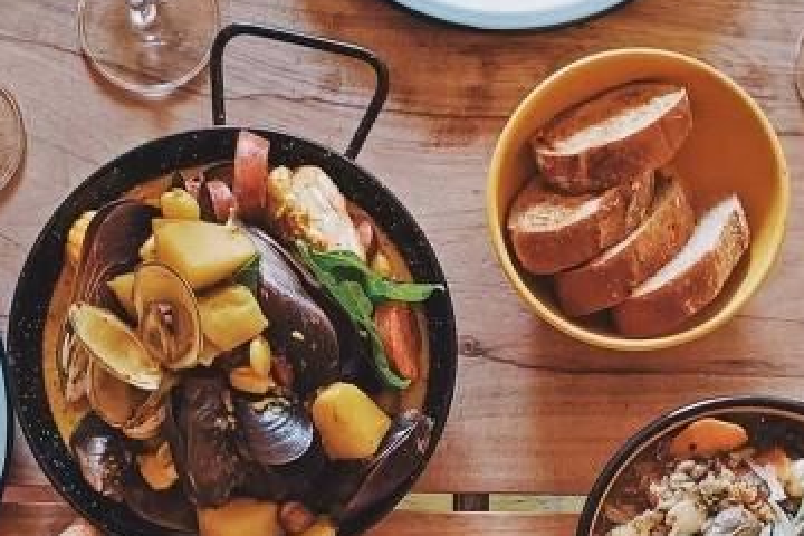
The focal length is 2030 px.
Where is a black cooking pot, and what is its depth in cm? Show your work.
Pixel: (152, 170)
Endpoints: (63, 496), (385, 68)
Apparent size = sqrt((385 - 63)^2 + (496 - 68)^2) = 536 px
Physical size ≈ 25.6 cm
Distance = focal length * physical size / apparent size = 2030 * 25.6 / 536 = 97.0 cm
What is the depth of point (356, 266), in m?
0.947
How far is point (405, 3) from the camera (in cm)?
102.1
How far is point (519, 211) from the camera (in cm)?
99.6
